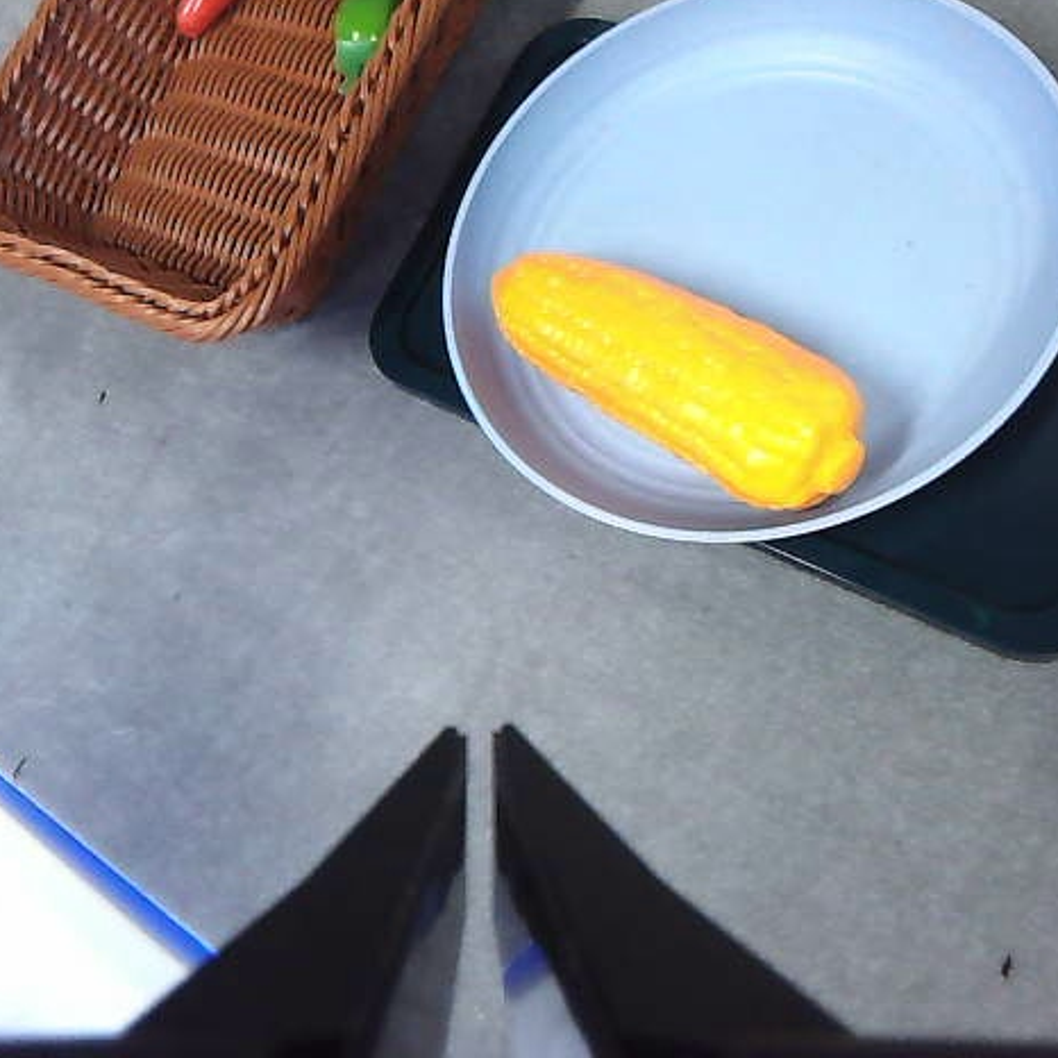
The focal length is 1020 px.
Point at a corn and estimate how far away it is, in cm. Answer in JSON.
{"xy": [700, 378], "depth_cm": 29.3}
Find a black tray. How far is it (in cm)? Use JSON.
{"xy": [1018, 552], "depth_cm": 29.1}
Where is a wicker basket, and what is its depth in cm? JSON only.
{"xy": [141, 166], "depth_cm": 47.5}
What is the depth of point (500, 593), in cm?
35.2
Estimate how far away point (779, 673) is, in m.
0.309
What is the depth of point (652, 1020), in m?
0.065
